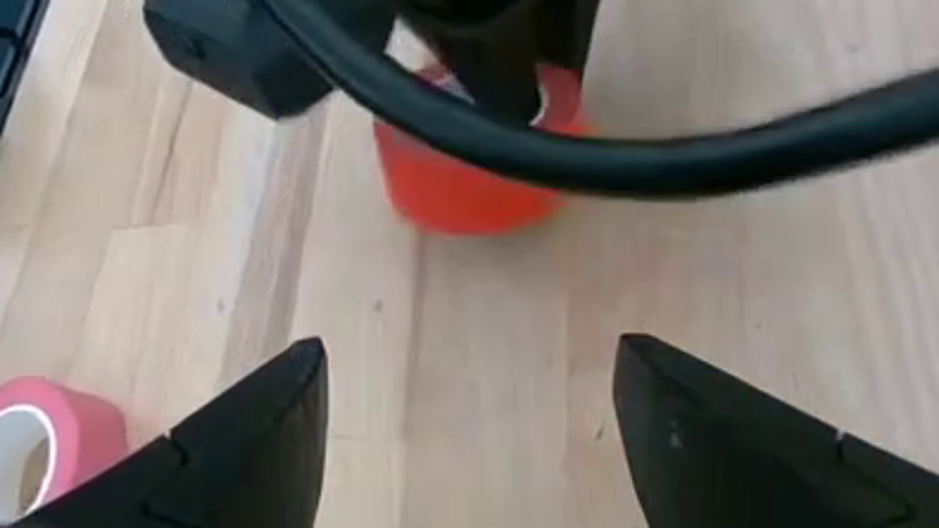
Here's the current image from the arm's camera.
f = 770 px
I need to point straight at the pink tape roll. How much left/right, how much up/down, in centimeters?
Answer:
13.6 cm left, 9.5 cm down
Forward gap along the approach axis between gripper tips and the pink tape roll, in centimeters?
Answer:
Roughly 12.9 cm
